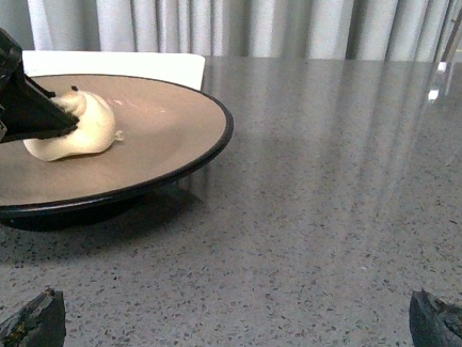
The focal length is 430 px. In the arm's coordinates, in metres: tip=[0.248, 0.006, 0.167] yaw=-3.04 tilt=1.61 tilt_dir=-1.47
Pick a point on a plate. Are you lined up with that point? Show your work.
Plate: pixel (175, 127)
Going straight down, the gripper lands: below the image
Error right in the image: about -0.022 m
Error up in the image: about 0.218 m
Image right, in the arm's axes = (cos(yaw), sin(yaw)) = (cos(-3.04), sin(-3.04)) = (-0.995, -0.101)
Image up, in the arm's axes = (-sin(yaw), cos(yaw)) = (0.101, -0.995)
Move = error right * image right + error up * image up = -0.022 * (-0.995, -0.101) + 0.218 * (0.101, -0.995) = (0.044, -0.215) m
New position = tip + move = (0.248, 0.006) + (0.044, -0.215) = (0.292, -0.209) m
Distance to move = sqrt(0.044^2 + (-0.215)^2) = 0.219 m
Lined up (within 0.02 m)? 0.219 >= 0.02, so no
